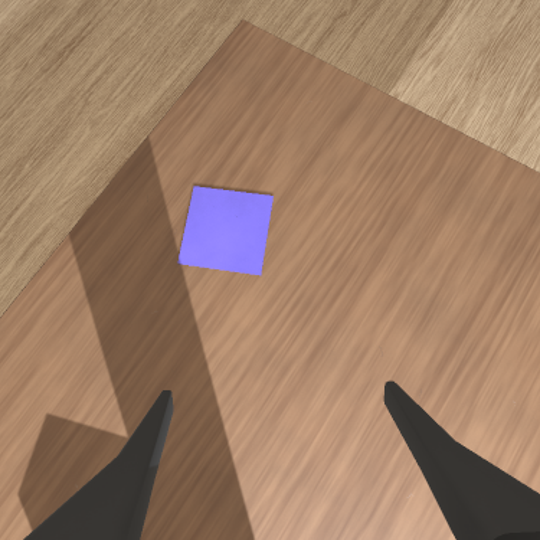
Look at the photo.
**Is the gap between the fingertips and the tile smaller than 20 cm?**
nope

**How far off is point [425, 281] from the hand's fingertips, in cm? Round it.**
Distance is 25 cm.

